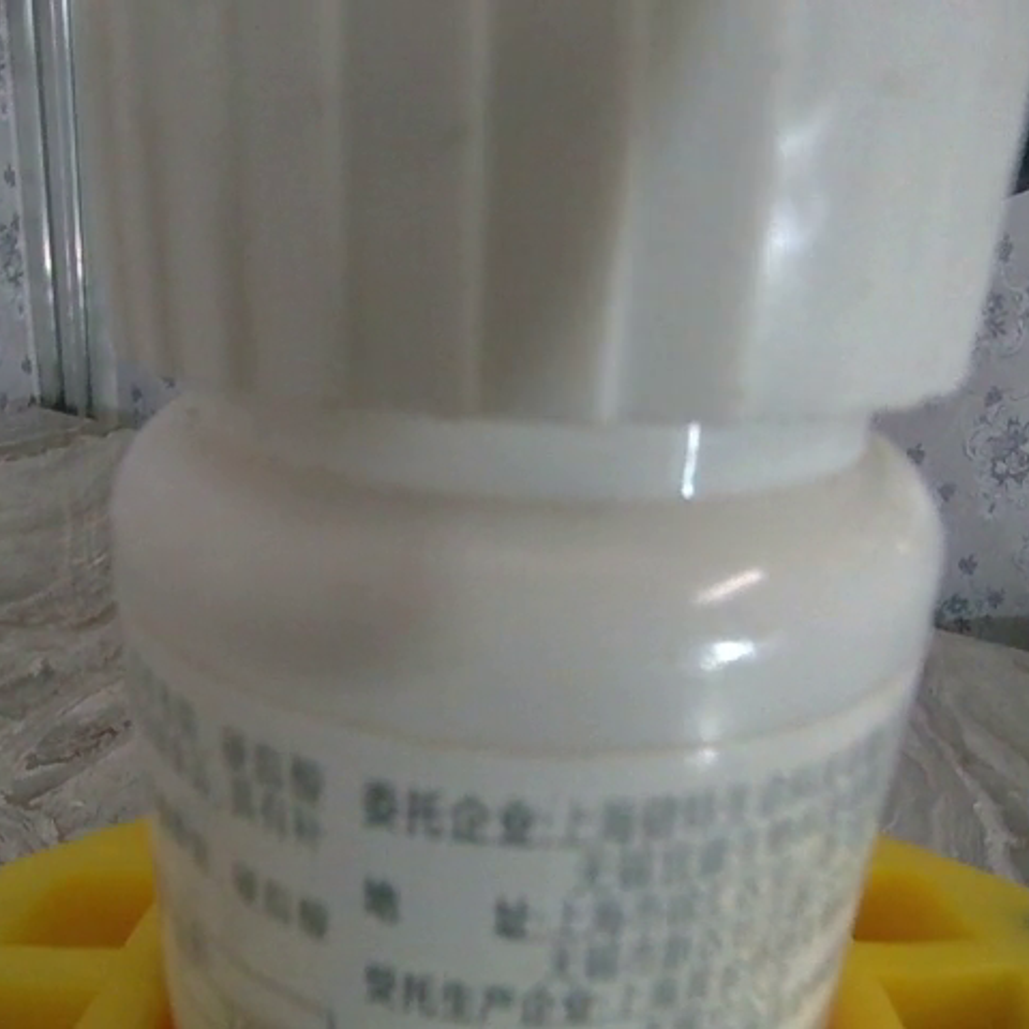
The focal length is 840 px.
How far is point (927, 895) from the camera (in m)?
0.07
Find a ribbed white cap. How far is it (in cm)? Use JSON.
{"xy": [487, 209], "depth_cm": 4.3}
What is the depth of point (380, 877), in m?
0.05
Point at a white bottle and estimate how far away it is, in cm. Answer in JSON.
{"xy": [530, 552], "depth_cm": 4.6}
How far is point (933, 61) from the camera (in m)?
0.04
